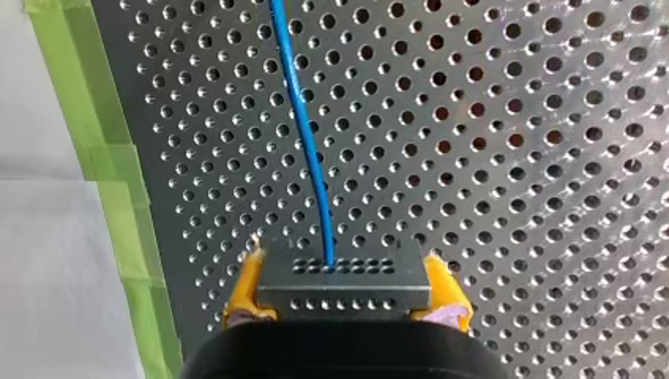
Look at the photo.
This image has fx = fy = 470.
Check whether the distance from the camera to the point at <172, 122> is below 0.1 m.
No
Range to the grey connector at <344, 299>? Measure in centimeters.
11.1 cm
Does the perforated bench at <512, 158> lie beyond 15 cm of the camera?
Yes
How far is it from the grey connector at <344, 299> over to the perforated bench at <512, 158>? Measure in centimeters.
20.2 cm
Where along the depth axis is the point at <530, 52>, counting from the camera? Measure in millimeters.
259 mm
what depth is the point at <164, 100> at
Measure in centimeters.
31.9 cm
